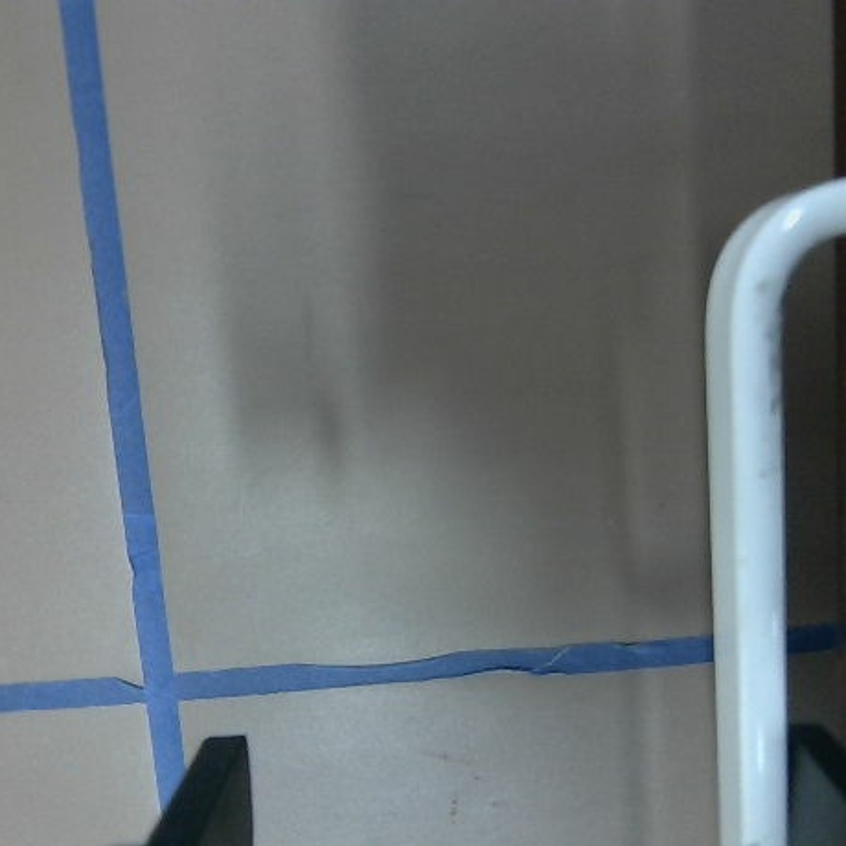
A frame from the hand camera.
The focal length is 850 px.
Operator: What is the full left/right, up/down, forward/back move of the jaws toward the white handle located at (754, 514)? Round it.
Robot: Right: 2 in, up: 2 in and back: 0 in.
